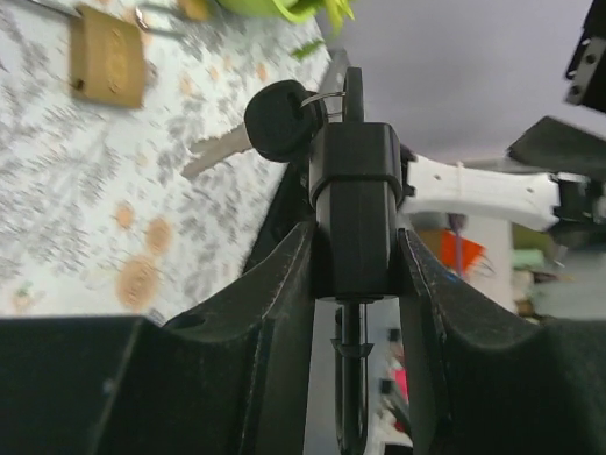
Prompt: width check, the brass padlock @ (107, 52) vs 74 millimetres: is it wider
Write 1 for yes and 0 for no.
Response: 0

